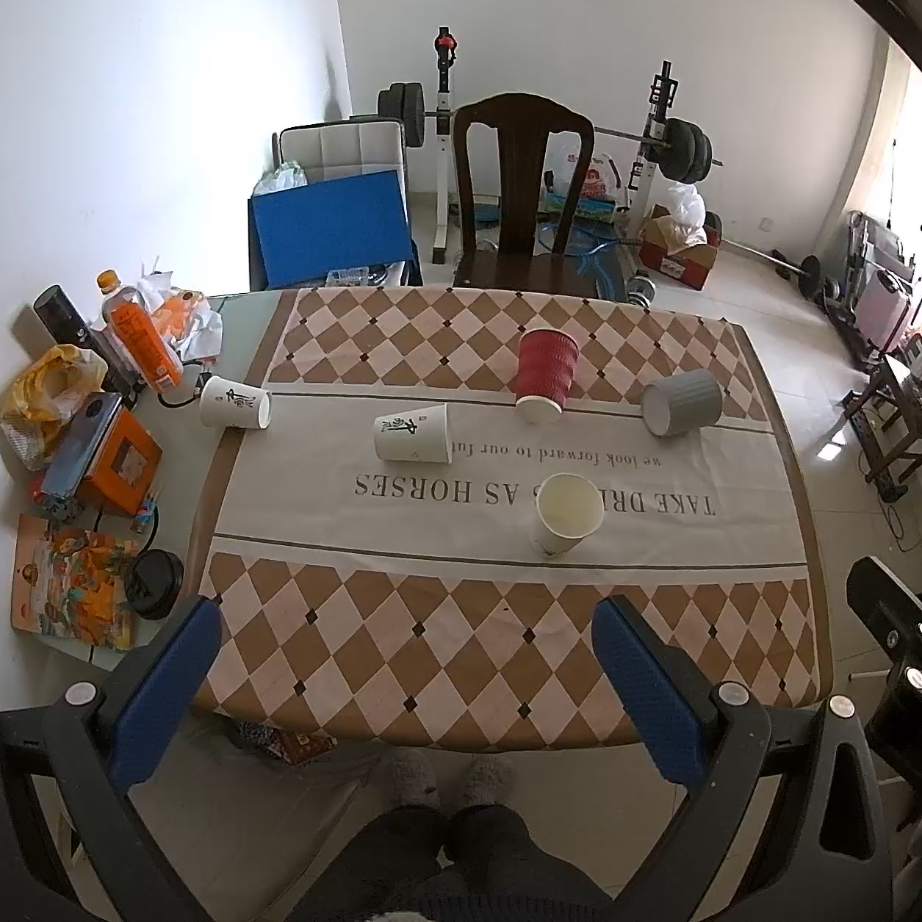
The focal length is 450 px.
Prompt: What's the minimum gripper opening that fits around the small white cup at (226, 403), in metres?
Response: 0.061 metres

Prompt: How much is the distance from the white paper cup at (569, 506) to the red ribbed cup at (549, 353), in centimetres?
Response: 22.5 centimetres

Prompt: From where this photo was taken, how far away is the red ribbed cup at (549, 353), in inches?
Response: 22.4 inches

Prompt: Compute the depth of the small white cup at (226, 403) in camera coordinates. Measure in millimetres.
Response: 584 millimetres

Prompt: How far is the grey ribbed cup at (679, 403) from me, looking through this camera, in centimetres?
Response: 52.0 centimetres

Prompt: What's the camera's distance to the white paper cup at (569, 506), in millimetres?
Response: 454 millimetres

